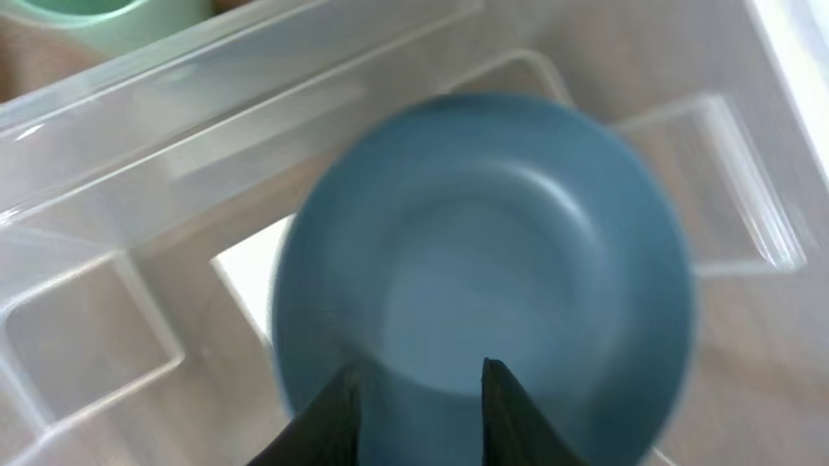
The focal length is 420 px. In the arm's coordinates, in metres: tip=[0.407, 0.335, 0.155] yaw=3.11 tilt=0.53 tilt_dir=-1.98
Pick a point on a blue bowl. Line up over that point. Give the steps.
Blue bowl: at (485, 245)
Spot straight below the gripper: (358, 312)
Error right in the picture ≈ 0.070 m
Error up in the picture ≈ 0.036 m
Picture right, in the arm's axes = (cos(yaw), sin(yaw)) = (cos(3.11), sin(3.11)) = (-1.000, 0.032)
Picture up, in the arm's axes = (-sin(yaw), cos(yaw)) = (-0.032, -1.000)
Move = error right × picture right + error up × picture up = 0.070 × (-1.000, 0.032) + 0.036 × (-0.032, -1.000) = (-0.071, -0.034) m
Target = tip + move = (0.407, 0.335) + (-0.071, -0.034) = (0.336, 0.301) m
Length of the move = √((-0.071)² + (-0.034)²) = 0.079 m
Lined up before moving (within 0.02 m)? 0.079 ≥ 0.02, so no
